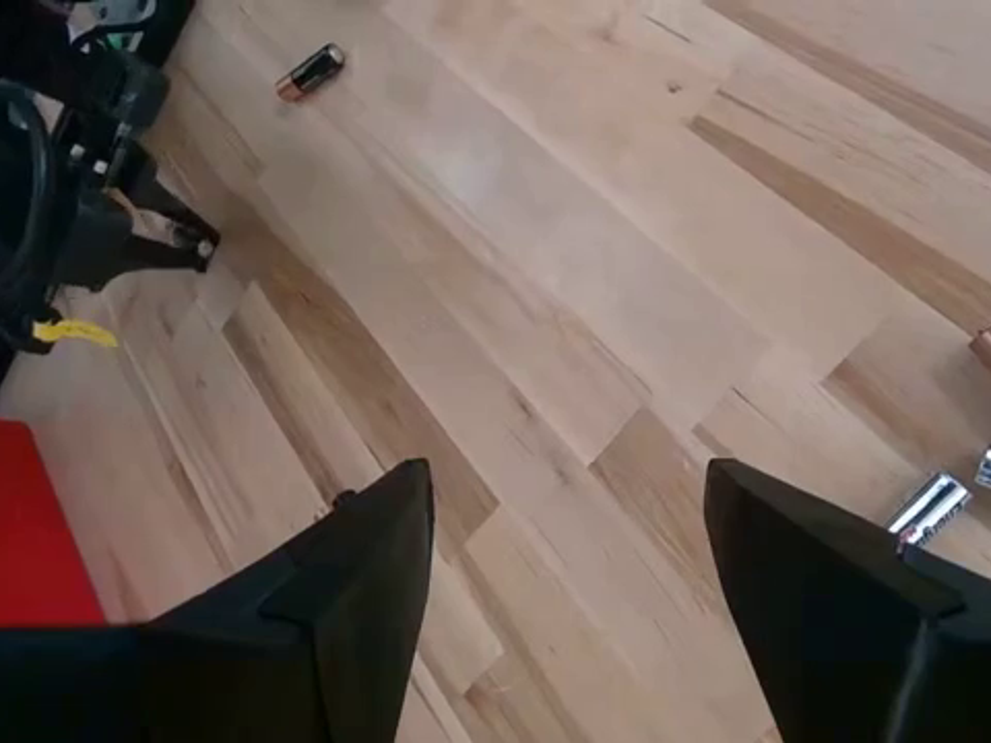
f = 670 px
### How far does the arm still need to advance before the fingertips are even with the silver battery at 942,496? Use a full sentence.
The forward distance from the fingertips along the gripper's pointing direction to the silver battery at 942,496 is 8.9 cm.

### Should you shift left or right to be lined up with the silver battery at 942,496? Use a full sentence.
The silver battery at 942,496 lies to the gripper's right.

